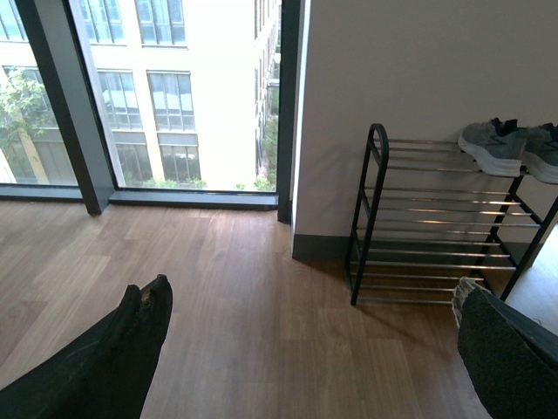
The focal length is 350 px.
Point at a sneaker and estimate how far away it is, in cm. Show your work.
Pixel: (494, 143)
Endpoints: (457, 143), (523, 149)
Size in pixels = sqrt((523 - 457)^2 + (149 - 143)^2) = 66 px
Actual size ≈ 14.2 cm
Depth = focal length * actual size / size in pixels = 350 * 14.2 / 66 = 75.3 cm
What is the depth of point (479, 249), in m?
1.076
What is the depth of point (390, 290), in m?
1.039
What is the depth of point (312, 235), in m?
1.072
